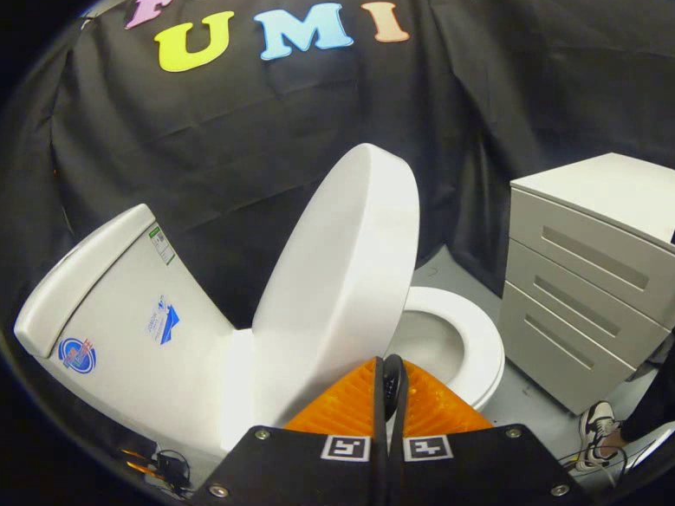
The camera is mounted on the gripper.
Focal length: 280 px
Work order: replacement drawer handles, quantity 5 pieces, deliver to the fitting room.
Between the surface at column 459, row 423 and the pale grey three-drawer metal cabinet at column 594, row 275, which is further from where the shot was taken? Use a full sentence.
Between the pale grey three-drawer metal cabinet at column 594, row 275 and the surface at column 459, row 423, the one lying at greater depth is the pale grey three-drawer metal cabinet at column 594, row 275.
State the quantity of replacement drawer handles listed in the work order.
The work order lists 5 pieces.
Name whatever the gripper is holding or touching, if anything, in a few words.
Possibly touching the toilet lid; nothing clearly held.
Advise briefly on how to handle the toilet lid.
Lower it slowly, without slamming.
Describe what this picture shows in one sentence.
A wrist or hand-held gripper with orange fingers faces a white toilet with its lid partly raised, next to a pale drawer cabinet and in front of a black cloth with colourful letters.
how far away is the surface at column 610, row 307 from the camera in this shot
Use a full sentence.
Seen from the camera, the surface at column 610, row 307 lies at a depth of 262 mm.
